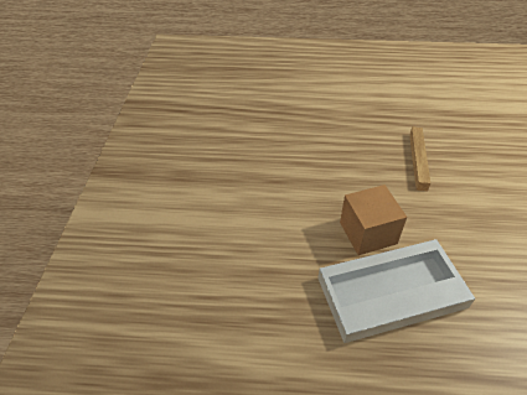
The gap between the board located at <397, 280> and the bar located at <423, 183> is 0.088 meters.
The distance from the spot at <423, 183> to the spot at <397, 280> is 0.140 meters.
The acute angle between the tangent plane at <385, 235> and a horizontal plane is 90°.
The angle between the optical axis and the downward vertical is 41°.
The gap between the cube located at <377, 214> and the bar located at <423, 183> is 0.064 meters.
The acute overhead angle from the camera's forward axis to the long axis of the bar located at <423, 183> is 9°.
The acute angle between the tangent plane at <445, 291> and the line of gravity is 90°.
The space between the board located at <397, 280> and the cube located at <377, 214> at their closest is 0.014 meters.
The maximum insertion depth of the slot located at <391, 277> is 0.016 meters.
